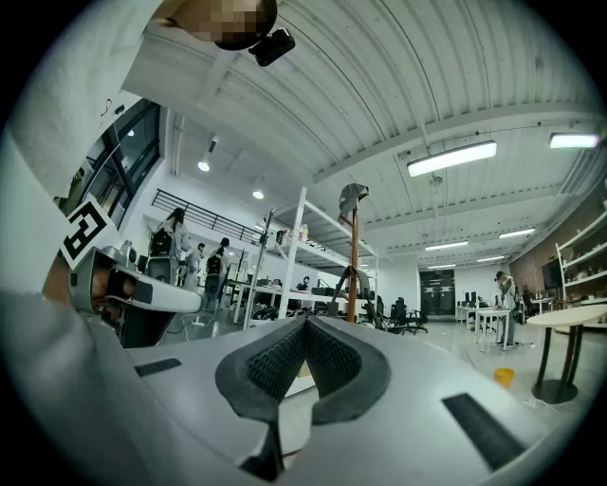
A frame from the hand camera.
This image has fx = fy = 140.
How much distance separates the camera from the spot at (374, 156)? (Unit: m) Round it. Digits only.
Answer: 1.5
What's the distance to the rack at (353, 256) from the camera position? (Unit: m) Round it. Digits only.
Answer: 0.7
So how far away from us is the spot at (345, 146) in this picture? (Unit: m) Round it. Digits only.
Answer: 1.7
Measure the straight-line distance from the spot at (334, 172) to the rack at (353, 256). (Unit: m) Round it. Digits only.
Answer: 1.7
